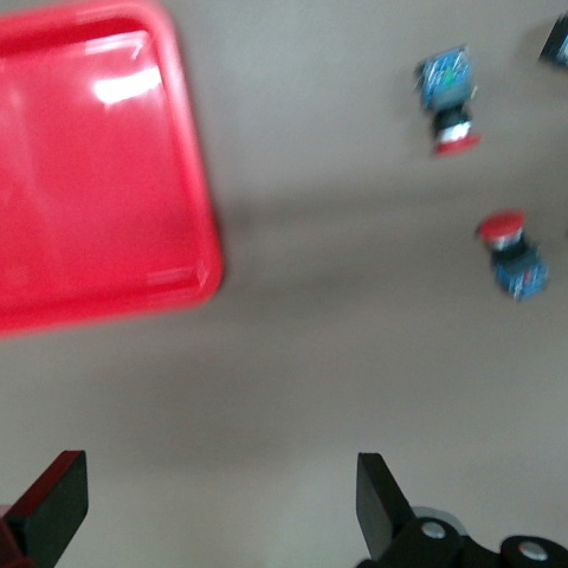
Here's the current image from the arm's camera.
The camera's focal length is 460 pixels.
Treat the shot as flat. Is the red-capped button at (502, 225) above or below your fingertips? Above.
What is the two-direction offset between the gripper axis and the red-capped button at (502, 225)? Right by 23.9 centimeters; up by 9.8 centimeters.
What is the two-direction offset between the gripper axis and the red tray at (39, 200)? Left by 19.2 centimeters; up by 12.2 centimeters.
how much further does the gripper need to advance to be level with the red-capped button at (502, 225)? Approx. 26.4 centimeters.
